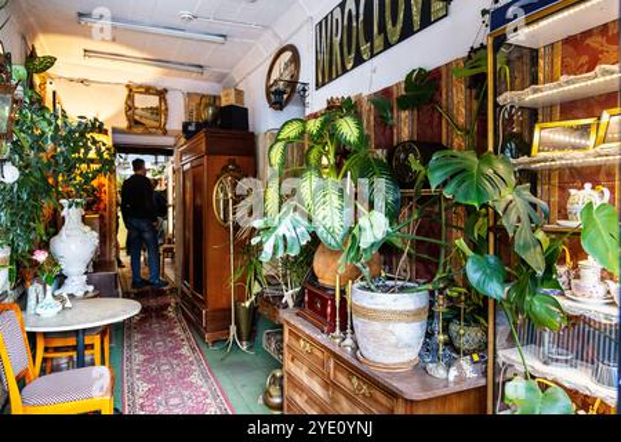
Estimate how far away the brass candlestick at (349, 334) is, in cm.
209.6
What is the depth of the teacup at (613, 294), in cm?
136.7
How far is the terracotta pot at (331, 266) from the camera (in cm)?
233.6
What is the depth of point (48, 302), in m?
2.72
